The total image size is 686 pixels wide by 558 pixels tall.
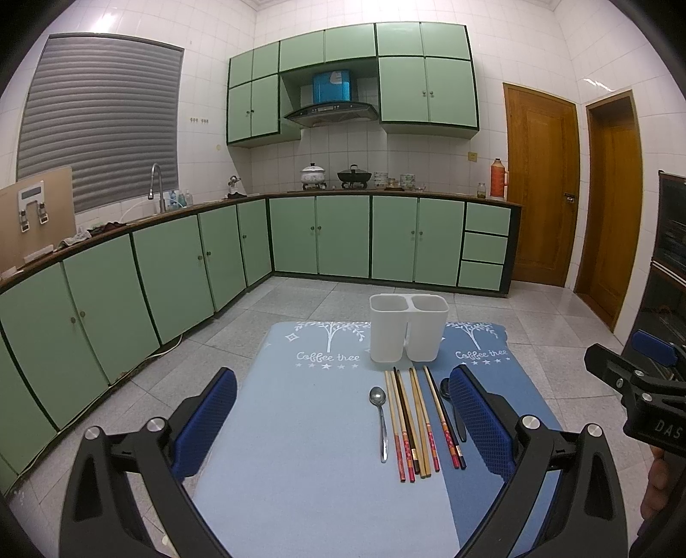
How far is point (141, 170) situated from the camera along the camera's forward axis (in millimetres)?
1374

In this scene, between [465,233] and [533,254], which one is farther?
[533,254]

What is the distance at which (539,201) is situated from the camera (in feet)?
6.395

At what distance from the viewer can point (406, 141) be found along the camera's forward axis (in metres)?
2.147

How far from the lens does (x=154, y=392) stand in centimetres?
101.0

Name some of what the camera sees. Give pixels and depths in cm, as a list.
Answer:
- white two-compartment utensil holder [407,329]: 49.7 cm
- metal spoon [380,419]: 38.6 cm
- blue mat [309,429]: 36.8 cm

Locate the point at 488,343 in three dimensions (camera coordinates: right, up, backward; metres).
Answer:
(0.349, -0.123, -0.557)

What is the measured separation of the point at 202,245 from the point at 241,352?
2.421 feet

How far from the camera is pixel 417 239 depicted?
1973 millimetres

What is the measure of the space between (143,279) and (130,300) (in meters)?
0.140

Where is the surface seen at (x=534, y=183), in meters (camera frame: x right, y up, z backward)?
(1.851, 1.053, -1.901)

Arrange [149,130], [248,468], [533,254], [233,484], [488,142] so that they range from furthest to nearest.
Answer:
[533,254]
[488,142]
[149,130]
[248,468]
[233,484]

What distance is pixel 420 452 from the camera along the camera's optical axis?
31.6 centimetres

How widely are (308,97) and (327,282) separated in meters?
1.965

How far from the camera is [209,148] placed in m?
1.994

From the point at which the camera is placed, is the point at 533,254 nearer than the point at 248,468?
No

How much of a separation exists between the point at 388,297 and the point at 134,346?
1388 millimetres

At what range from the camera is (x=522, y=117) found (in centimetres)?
166.7
